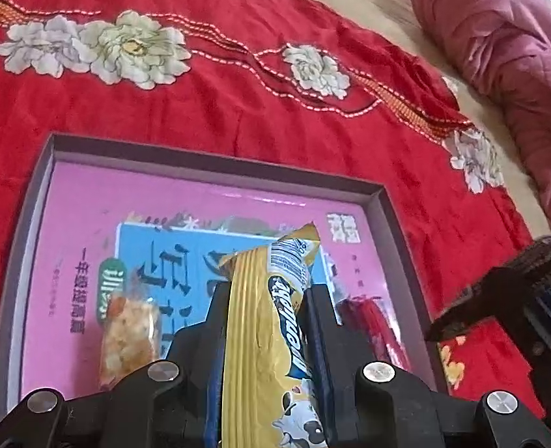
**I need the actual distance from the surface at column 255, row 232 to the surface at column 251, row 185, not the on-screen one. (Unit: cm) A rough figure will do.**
4

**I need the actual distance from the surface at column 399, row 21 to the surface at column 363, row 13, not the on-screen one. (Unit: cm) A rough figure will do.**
12

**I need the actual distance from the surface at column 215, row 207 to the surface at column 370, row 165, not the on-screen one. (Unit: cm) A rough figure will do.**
19

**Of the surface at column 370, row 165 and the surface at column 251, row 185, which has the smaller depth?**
surface at column 251, row 185

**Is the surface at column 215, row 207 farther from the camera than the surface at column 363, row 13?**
Nope

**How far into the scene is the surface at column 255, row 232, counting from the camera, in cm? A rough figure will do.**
33

